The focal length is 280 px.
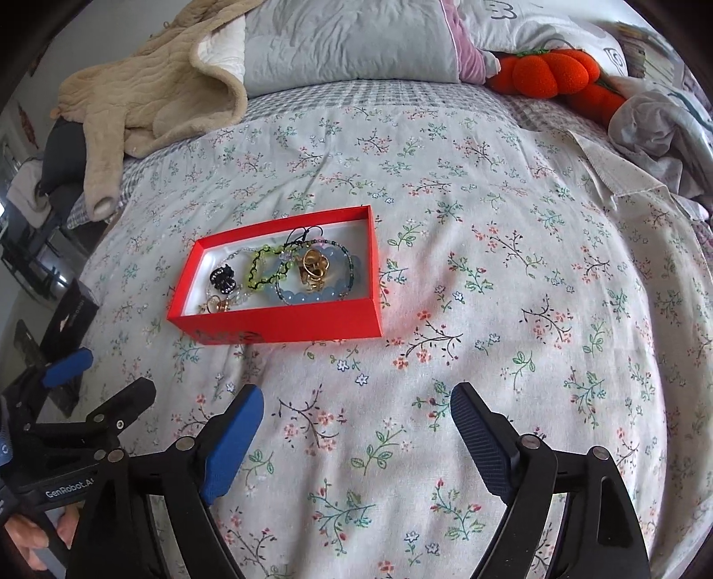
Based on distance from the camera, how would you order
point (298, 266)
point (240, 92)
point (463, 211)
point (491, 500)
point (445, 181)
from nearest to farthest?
point (491, 500), point (298, 266), point (463, 211), point (445, 181), point (240, 92)

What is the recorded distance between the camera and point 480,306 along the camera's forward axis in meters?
0.22

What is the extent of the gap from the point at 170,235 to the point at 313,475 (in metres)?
0.38

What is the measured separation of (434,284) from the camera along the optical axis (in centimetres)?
23.6

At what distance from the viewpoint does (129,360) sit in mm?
242

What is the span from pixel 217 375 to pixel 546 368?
287mm

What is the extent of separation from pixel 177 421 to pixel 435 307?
0.847 ft

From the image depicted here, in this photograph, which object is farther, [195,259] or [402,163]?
[402,163]

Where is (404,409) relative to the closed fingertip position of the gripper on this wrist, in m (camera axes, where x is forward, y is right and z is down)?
(0.060, 0.033, 0.033)

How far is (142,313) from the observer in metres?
0.27

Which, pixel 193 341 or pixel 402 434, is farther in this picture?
pixel 193 341

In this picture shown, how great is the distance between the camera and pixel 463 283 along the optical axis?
227 millimetres

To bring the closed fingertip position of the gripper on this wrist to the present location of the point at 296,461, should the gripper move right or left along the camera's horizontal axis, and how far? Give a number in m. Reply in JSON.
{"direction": "left", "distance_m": 0.046}

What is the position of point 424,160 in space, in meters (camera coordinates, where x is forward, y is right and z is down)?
(0.349, 0.098, -0.224)

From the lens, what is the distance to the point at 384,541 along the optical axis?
0.14m

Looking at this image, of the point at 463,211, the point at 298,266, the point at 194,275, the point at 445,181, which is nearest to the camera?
the point at 298,266

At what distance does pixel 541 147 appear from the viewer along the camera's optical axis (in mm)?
327

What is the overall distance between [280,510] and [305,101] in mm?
654

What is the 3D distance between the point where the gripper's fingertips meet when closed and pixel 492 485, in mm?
77

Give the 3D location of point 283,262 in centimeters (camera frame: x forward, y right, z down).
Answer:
(20.7, -5.8, -4.0)

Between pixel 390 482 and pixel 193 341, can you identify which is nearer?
pixel 390 482

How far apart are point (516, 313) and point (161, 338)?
0.36 metres

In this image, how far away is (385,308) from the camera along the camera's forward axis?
23.2cm

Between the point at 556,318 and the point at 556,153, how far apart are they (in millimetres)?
332

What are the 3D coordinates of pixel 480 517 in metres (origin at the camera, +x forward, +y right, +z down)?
(0.137, 0.084, 0.140)

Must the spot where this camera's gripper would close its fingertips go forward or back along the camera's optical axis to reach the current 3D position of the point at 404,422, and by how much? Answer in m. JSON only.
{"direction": "forward", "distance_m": 0.055}

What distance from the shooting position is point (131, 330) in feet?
0.86
